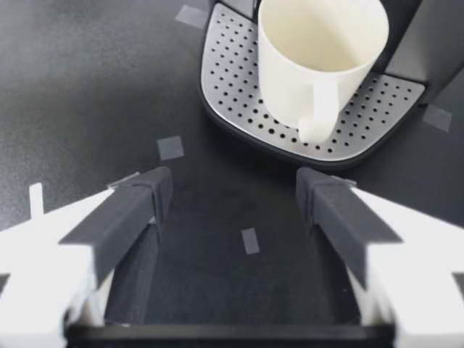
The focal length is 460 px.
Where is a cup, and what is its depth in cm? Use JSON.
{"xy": [320, 46], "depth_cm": 35.3}
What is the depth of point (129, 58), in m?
0.412
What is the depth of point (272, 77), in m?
0.300
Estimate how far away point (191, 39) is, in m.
0.421
